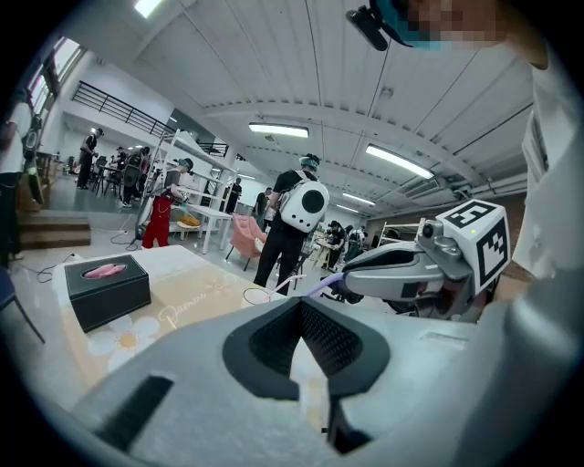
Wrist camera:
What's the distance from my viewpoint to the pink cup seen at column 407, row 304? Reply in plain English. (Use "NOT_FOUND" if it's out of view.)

NOT_FOUND

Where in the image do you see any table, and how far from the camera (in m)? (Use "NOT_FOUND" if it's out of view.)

column 196, row 296, 0.4 m

